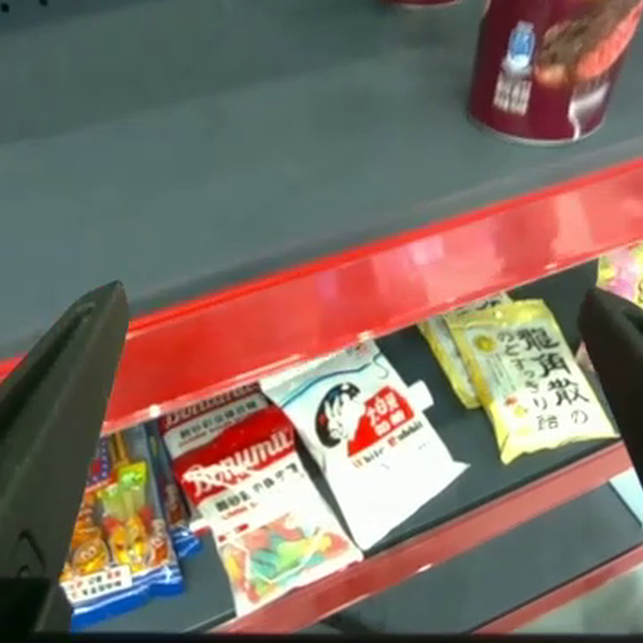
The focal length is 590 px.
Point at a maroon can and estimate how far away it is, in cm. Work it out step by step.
Location: (554, 41)
Opposite edges: (474, 71), (617, 71)
Apparent span = 617 − 474 = 143 px
Real span ≈ 5.9 cm
Depth = focal length × real span / apparent span = 590 × 5.9 / 143 = 24.3 cm
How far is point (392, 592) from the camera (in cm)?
89.8
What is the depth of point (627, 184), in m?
0.265
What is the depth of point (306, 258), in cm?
23.2
